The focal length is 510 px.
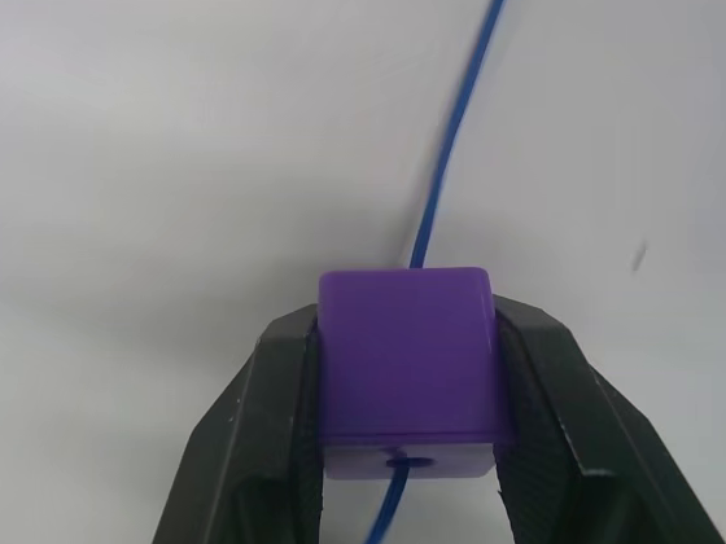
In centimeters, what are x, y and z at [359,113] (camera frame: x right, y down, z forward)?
(-0.1, -3.5, 11.1)

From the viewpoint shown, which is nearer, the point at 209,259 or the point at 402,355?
the point at 402,355

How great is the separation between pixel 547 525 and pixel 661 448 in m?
0.02

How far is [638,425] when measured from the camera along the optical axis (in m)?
0.06

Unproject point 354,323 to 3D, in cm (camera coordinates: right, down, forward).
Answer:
(-0.1, 0.8, 8.2)

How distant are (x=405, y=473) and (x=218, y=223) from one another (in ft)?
0.21

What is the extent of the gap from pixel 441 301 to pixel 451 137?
4.2cm

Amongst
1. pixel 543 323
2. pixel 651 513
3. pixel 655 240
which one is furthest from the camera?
pixel 655 240

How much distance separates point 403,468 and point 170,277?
6.2cm

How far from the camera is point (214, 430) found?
0.07m

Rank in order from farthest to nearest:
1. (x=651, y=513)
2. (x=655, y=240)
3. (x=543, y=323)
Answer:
(x=655, y=240), (x=543, y=323), (x=651, y=513)

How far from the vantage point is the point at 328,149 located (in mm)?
111

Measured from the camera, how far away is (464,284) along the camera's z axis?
0.276 feet

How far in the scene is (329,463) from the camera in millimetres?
82

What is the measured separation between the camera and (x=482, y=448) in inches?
2.94

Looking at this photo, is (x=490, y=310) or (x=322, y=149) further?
(x=322, y=149)

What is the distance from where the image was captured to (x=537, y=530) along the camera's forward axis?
67 mm

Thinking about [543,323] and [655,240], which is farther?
[655,240]

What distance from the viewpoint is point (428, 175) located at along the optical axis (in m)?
0.11

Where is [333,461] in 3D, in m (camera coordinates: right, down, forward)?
(-0.005, 0.030, 0.082)

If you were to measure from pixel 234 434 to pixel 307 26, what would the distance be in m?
0.09

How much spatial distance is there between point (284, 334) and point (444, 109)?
0.06m

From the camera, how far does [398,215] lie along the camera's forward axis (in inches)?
4.27
